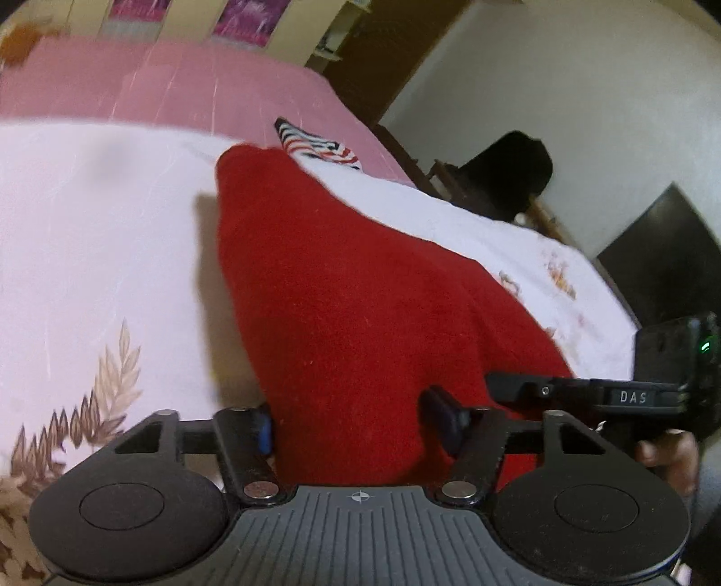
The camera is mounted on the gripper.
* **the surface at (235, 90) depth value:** 88.4 cm
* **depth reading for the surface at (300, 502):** 6.3 cm
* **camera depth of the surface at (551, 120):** 188.7 cm
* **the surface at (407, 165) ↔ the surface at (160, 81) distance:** 250.2 cm
